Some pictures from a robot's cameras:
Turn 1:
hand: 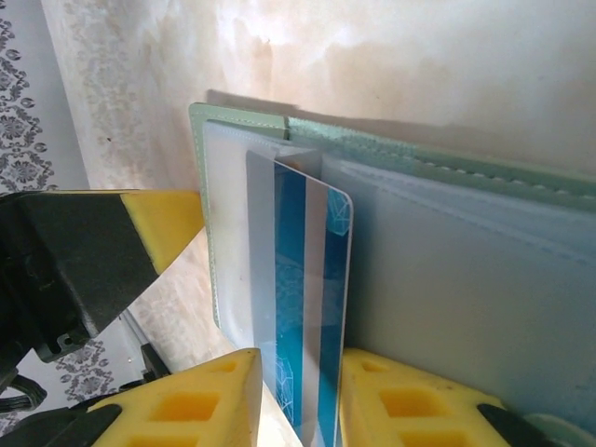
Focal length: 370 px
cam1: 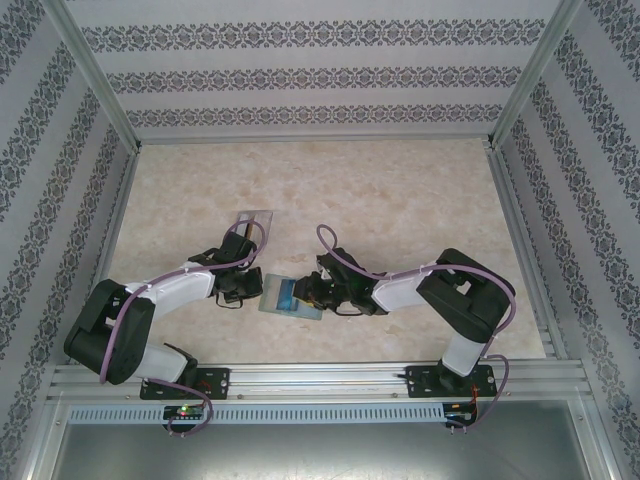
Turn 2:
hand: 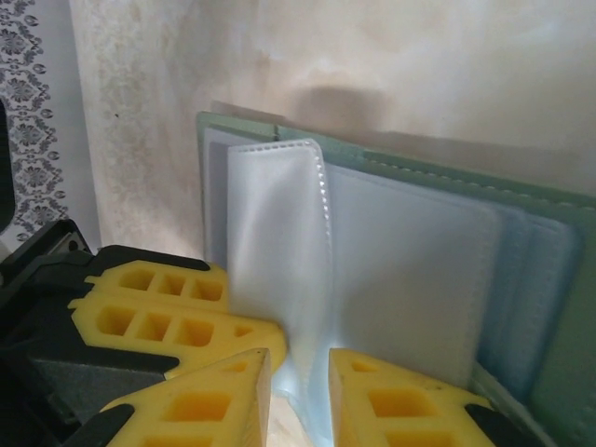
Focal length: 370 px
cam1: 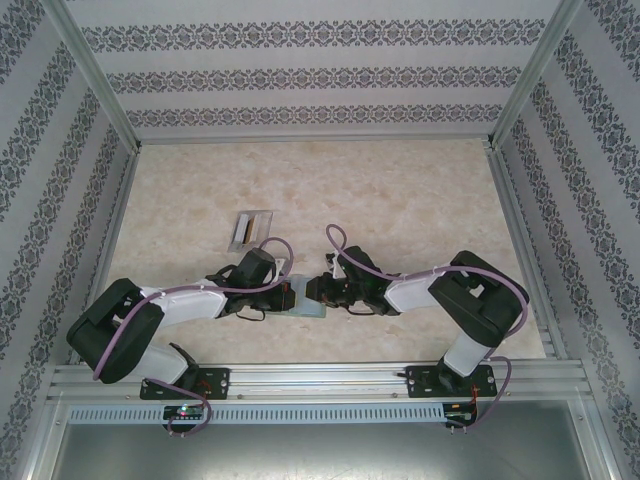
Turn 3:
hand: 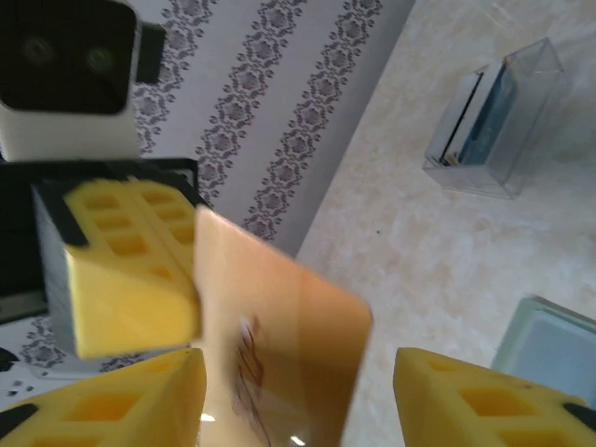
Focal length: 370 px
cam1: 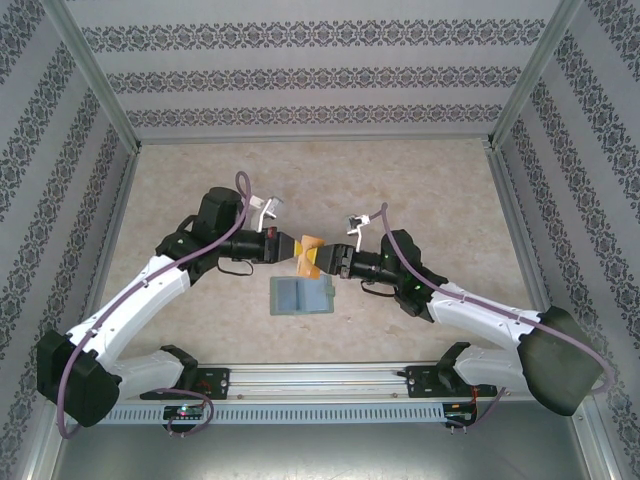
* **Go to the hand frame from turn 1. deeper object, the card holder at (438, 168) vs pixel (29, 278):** pixel (29, 278)
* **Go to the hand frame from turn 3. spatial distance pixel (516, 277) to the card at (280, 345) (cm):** 26.8
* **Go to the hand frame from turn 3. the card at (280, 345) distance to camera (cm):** 7.7
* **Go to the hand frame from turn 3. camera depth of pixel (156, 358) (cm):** 8.4
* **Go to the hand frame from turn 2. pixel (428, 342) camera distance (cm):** 8.0
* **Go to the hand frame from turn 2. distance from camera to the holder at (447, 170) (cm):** 7.7
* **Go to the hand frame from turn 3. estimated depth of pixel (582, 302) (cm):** 23.4
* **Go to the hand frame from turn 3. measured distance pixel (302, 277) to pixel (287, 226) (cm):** 66.0
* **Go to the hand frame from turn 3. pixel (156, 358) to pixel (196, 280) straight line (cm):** 2.3
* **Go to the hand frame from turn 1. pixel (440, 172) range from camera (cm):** 7.0
